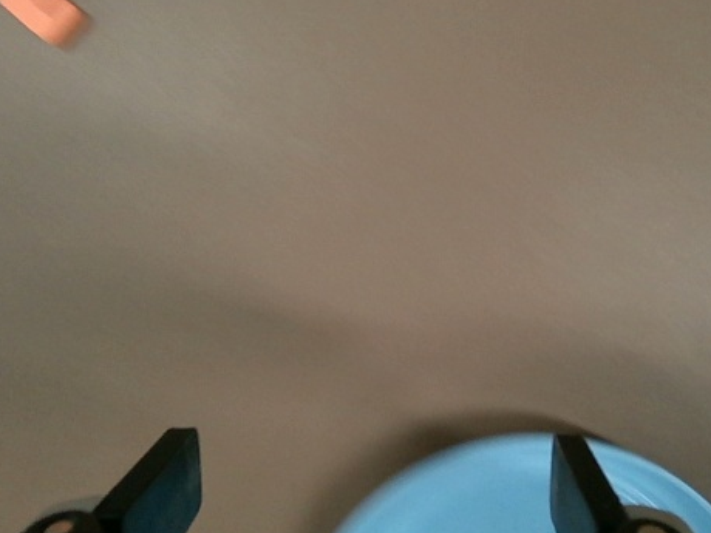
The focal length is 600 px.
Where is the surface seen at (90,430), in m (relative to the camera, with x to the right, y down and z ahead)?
(-0.115, 0.071, 0.276)

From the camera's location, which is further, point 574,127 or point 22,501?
point 22,501

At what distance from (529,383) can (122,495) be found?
18.0 cm

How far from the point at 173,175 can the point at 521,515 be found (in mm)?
209

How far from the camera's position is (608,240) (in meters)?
0.250

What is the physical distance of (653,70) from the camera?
0.243 m

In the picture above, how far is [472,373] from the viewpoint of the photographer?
0.260 m

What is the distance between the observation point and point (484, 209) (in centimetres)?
25.4

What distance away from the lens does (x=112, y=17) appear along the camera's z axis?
0.260 meters

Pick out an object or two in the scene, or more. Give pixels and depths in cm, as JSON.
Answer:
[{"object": "blue plate", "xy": [532, 529], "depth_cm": 25.6}]

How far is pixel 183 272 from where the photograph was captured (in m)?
0.267

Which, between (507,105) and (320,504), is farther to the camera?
(320,504)

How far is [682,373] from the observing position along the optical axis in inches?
9.93

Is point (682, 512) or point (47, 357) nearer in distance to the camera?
point (682, 512)

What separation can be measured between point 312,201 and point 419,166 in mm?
48

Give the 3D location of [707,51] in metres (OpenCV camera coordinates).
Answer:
(0.152, -0.093, 0.240)

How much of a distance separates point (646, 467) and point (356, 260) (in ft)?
0.480

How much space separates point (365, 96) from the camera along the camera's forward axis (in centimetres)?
25.4
